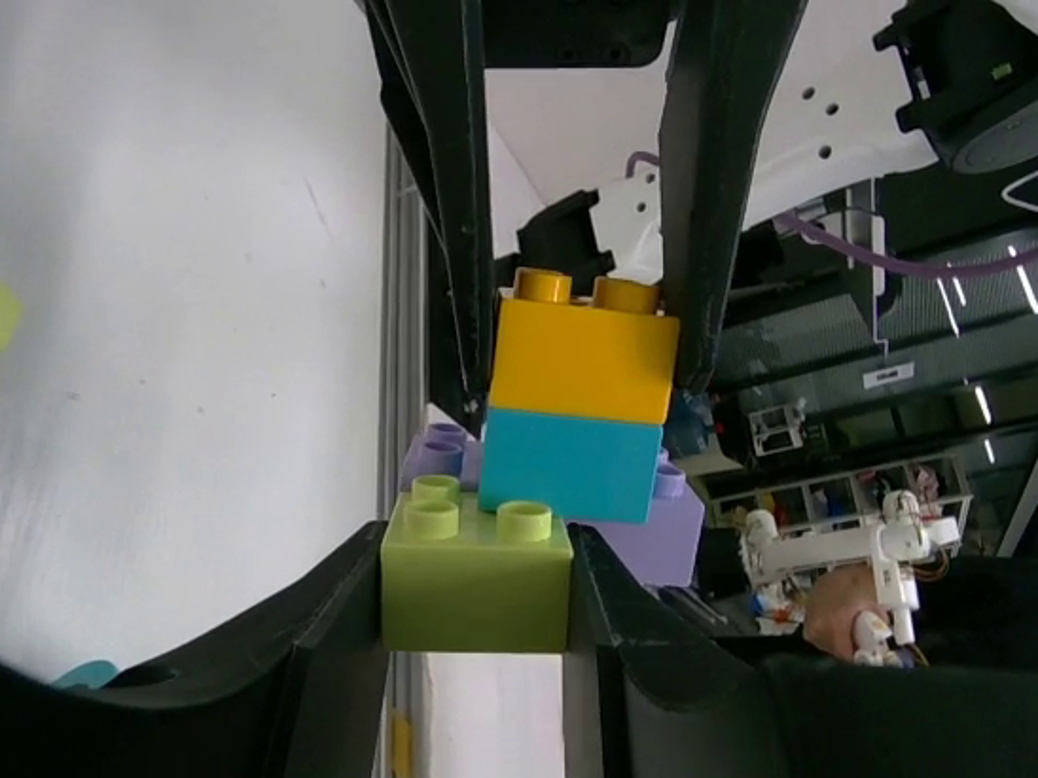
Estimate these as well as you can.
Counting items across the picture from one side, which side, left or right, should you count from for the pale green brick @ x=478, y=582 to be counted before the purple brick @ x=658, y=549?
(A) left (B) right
A
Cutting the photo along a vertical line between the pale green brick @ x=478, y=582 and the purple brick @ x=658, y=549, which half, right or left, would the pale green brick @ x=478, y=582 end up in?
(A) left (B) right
A
